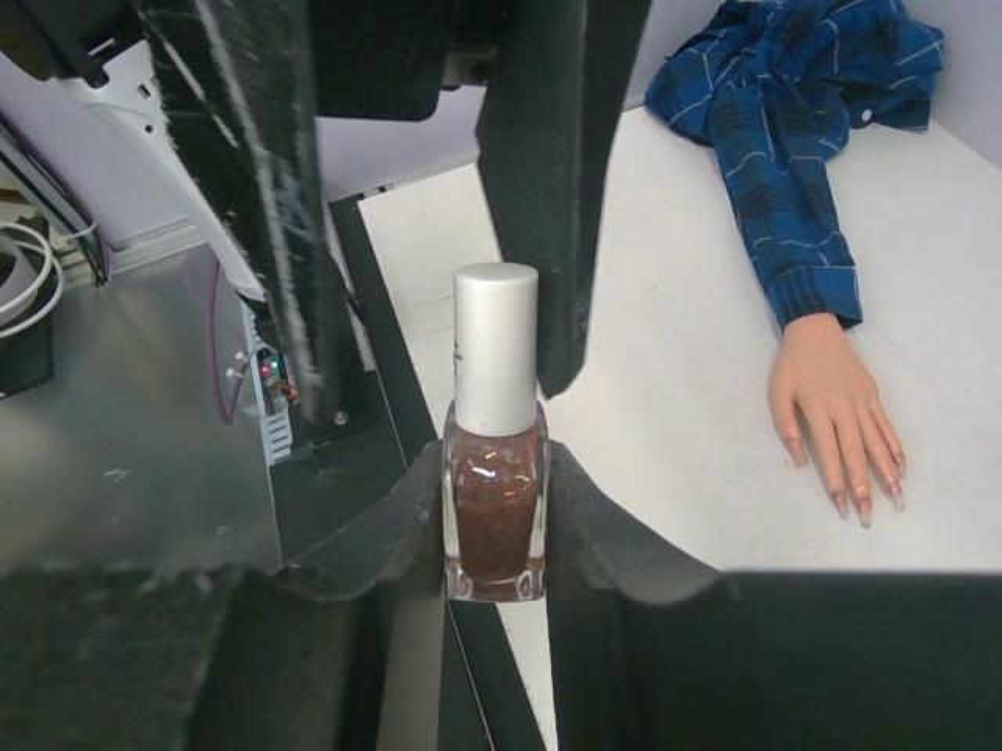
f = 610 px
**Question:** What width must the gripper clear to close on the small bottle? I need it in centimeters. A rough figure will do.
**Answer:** 2 cm

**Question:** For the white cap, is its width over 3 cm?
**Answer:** no

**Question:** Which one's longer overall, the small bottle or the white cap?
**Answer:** the small bottle

